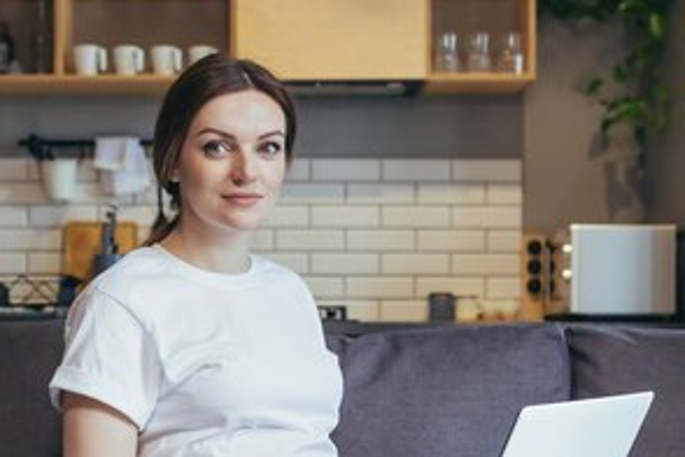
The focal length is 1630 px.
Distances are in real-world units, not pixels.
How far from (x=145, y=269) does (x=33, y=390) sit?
1.41 ft

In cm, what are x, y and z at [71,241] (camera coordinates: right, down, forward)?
(-92, 4, 549)

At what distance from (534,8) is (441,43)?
32cm

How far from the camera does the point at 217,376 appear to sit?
2028 mm

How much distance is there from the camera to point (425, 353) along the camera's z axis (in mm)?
2474

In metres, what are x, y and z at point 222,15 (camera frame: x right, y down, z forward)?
(-0.42, -0.74, 5.62)

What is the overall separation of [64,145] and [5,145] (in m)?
0.21

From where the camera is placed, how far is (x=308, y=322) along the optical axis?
2.22 metres

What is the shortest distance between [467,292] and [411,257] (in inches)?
8.9

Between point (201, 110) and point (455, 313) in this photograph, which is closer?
point (201, 110)

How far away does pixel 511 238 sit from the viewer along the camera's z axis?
221 inches

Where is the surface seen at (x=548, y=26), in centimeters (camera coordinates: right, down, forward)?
(70, -69, 566)

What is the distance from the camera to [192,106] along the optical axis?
210 cm

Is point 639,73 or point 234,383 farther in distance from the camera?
point 639,73

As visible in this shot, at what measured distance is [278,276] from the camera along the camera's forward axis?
2.22m

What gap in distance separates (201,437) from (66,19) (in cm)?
353

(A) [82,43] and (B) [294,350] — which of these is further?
(A) [82,43]

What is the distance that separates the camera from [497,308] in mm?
5393

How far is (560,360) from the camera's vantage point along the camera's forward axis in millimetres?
2537

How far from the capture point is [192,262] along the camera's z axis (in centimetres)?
214

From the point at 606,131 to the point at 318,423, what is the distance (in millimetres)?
3668
